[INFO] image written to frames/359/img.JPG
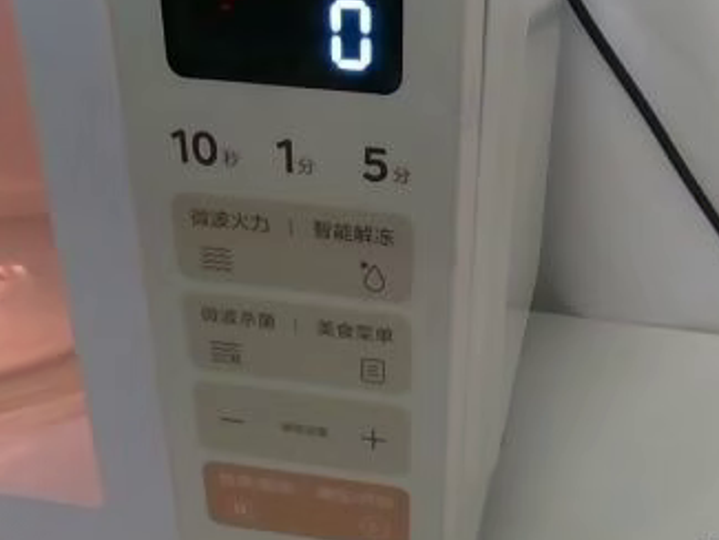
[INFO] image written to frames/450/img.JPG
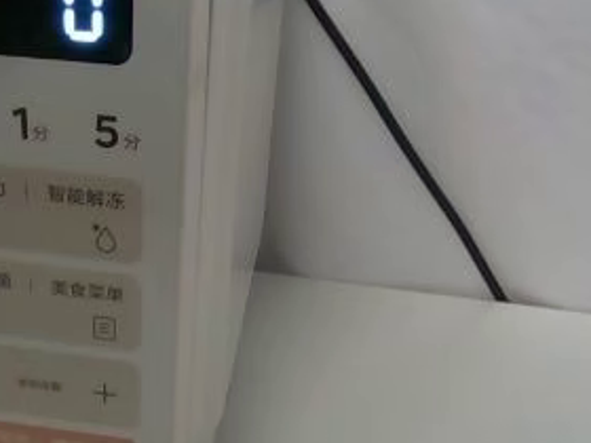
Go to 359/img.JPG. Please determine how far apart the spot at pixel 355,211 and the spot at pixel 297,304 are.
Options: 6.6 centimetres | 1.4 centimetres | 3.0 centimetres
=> 3.0 centimetres
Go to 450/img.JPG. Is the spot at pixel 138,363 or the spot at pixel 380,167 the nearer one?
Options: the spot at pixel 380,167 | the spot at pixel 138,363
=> the spot at pixel 138,363
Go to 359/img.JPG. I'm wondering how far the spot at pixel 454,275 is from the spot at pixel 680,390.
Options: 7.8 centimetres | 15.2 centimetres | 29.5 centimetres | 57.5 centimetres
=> 29.5 centimetres
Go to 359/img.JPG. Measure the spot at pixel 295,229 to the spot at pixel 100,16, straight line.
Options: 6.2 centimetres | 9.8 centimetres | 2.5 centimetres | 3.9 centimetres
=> 6.2 centimetres
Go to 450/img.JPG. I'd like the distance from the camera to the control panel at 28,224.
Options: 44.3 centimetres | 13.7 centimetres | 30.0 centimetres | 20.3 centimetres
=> 20.3 centimetres
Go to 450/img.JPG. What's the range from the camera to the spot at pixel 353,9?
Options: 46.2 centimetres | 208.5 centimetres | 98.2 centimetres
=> 46.2 centimetres
